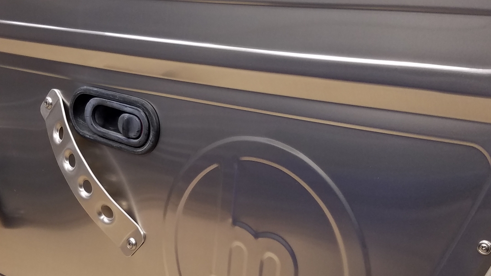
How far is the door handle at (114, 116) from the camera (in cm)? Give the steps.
Edge pixels: (69, 106), (159, 132)
Real size ≈ 11.5 cm
Size in the image = √((159 − 69)² + (132 − 106)²) = 94 px
Focal length ≈ 550 px
Depth = focal length × real size ÷ size in the image = 550 × 11.5 ÷ 94 = 67.3 cm
